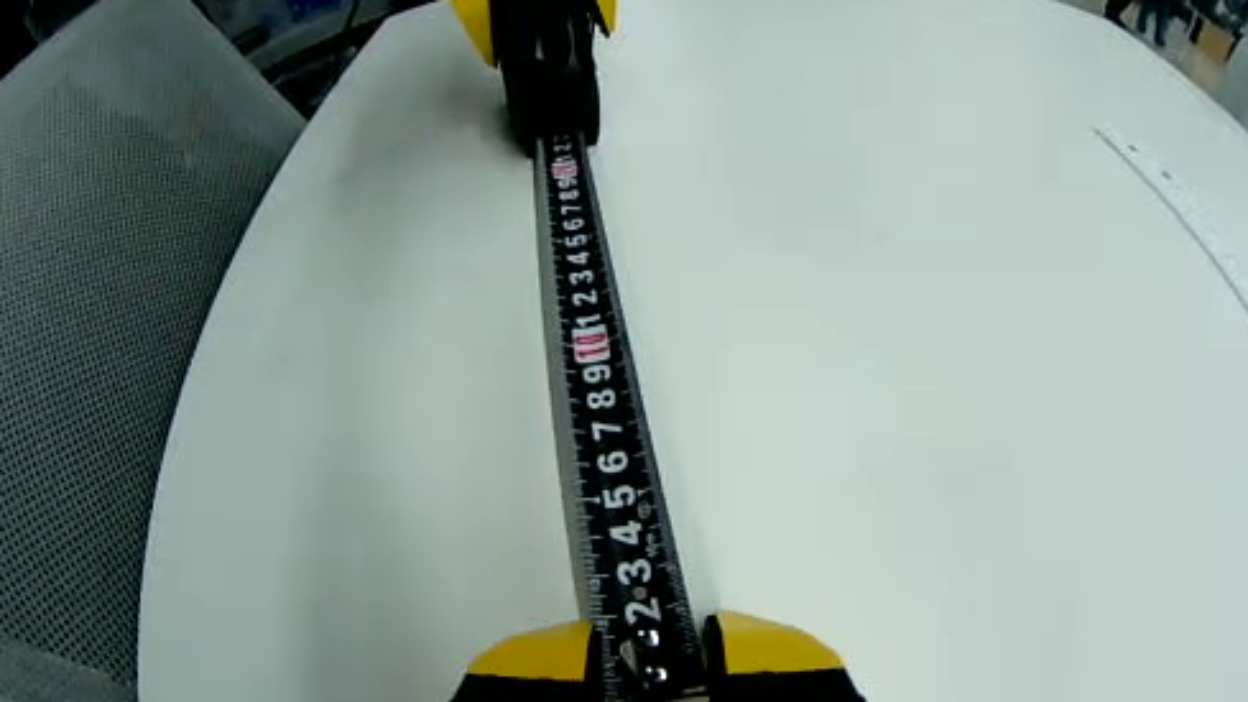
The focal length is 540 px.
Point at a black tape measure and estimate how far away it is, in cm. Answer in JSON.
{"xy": [631, 578], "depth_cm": 12.2}
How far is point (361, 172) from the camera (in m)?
0.262
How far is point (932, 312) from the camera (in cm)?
18.3
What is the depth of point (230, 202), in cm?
25.9
